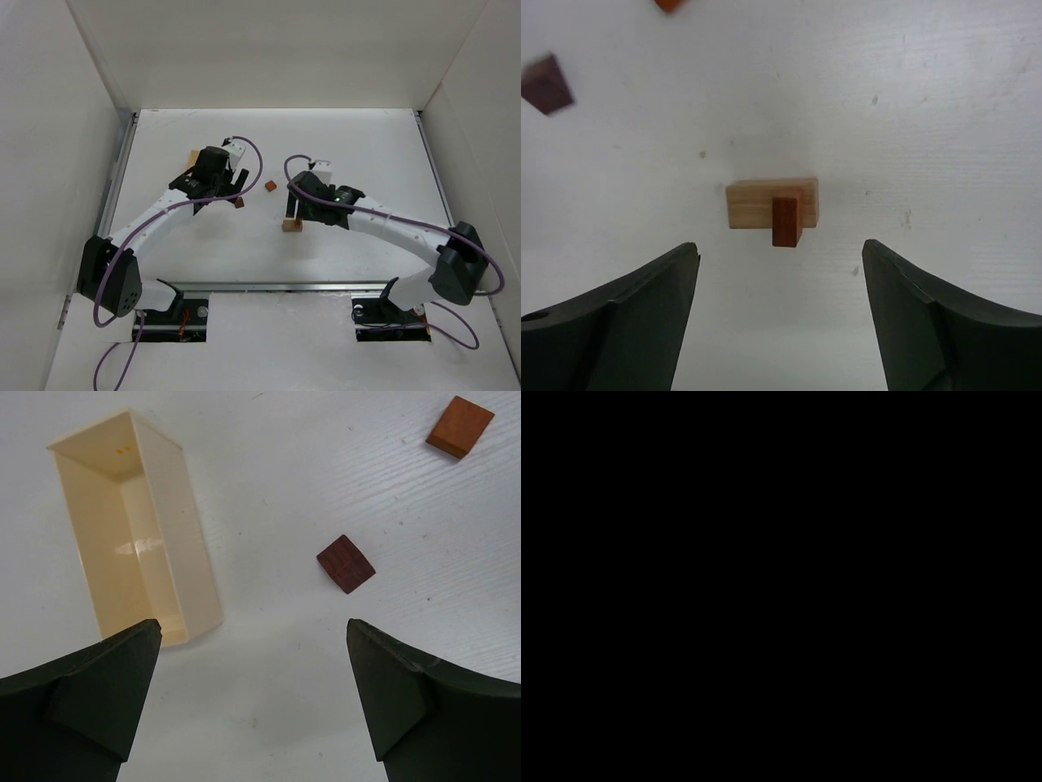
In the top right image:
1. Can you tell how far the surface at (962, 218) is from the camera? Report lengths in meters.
Roughly 0.237 m
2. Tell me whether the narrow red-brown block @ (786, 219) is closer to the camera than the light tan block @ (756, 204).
Yes
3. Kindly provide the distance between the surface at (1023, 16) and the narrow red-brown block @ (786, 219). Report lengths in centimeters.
Roughly 19.2 cm
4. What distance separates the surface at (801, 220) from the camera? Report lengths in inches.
Roughly 8.7 in
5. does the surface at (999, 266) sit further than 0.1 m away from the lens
Yes
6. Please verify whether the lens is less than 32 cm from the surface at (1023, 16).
Yes
